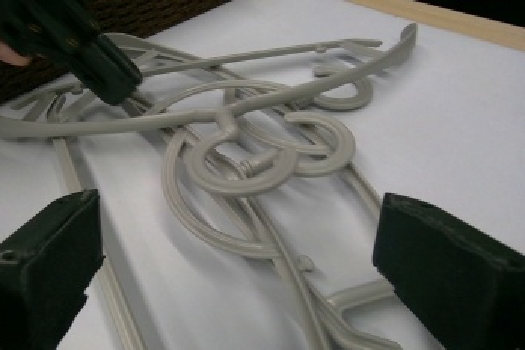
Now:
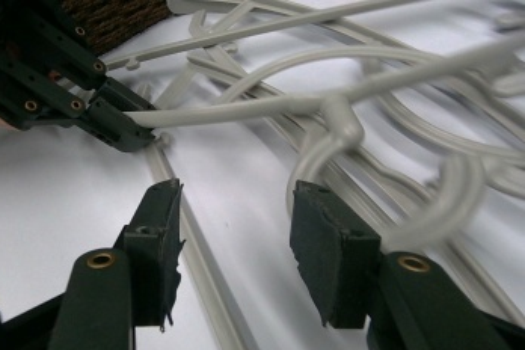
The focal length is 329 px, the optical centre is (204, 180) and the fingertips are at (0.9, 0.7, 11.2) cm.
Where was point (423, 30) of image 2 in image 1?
[271, 75]
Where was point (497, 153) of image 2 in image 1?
[299, 147]
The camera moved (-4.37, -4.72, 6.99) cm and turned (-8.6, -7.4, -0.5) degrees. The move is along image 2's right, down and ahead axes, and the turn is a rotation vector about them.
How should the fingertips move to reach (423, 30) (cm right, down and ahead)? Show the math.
Same point in image 1: (271, 75)
Lens distortion: small
Without the rotation = (271, 75) rotated by (8.6, 7.4, 0.5) degrees = (324, 13)
Disparity in x = 324 - 423 = -99 px
Pixels from centre = 324 - 204 = 120 px
Depth = (focal length * move right - pixels from centre * move ahead) / disparity = (329 * (-4.37) - 120 * 6.99) / (-99) = (-1437.73 - 838.8) / (-99) = -2276.53 / (-99) = 23.0 cm
Right of the camera ~ 15.5 cm
Down from the camera ~ -10.6 cm
Offset = (right, down, depth) - fingertips = (15.5, -10.6, 23.0) - (0.9, 0.7, 11.2) = (14.6, -11.3, 11.8) cm
Between the fingers? no
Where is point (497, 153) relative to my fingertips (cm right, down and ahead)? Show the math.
Same point in image 1: (299, 147)
Lens distortion: small
Without the rotation = (299, 147) rotated by (8.6, 7.4, 0.5) degrees = (351, 94)
Disparity in x = 351 - 497 = -146 px
Pixels from centre = 351 - 204 = 147 px
Depth = (focal length * move right - pixels from centre * move ahead) / disparity = (329 * (-4.37) - 147 * 6.99) / (-146) = (-1437.73 - 1027.53) / (-146) = -2465.26 / (-146) = 16.9 cm
Right of the camera = (x - centre x) * depth / focal length = (497 - 204) * 16.9 / 329 = 15.1 cm
Down from the camera = (y - centre y) * depth / focal length = (153 - 180) * 16.9 / 329 = -1.4 cm
Offset = (right, down, depth) - fingertips = (15.1, -1.4, 16.9) - (0.9, 0.7, 11.2) = (14.2, -2.1, 5.7) cm
Between the fingers? no
